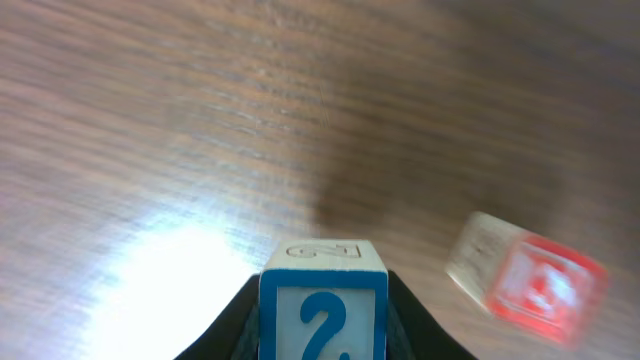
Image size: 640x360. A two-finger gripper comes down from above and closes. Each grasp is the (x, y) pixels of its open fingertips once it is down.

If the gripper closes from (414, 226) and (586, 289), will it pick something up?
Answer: Yes

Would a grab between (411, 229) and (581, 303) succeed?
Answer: Yes

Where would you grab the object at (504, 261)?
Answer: [[490, 354], [570, 187]]

